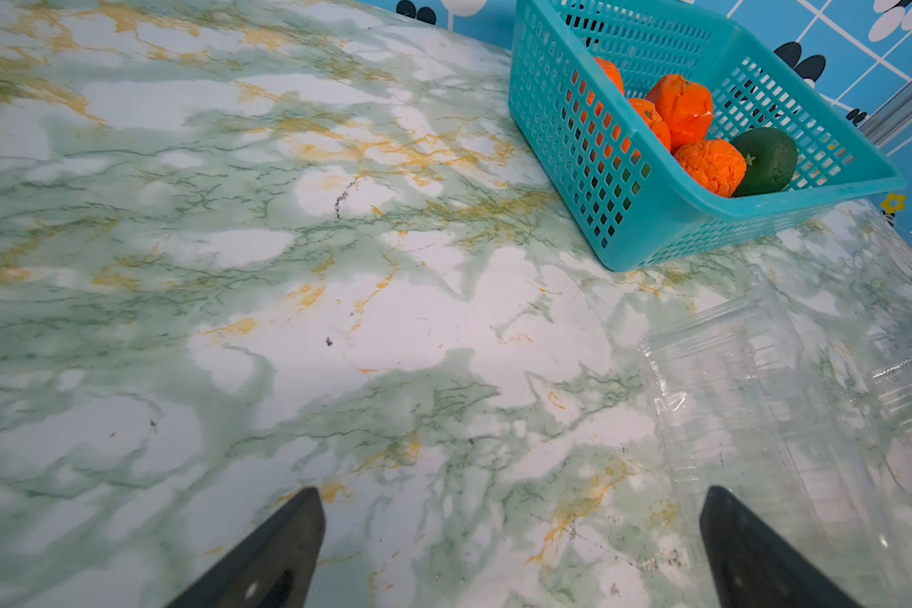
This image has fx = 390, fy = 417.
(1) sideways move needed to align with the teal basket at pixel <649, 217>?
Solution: For the teal basket: 3.6 inches right.
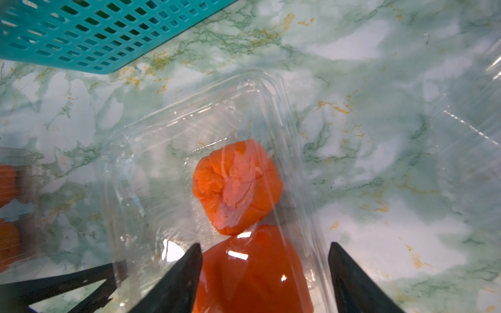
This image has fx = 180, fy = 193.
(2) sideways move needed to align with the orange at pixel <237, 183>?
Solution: For the orange at pixel <237, 183>: 0.6 inches left.
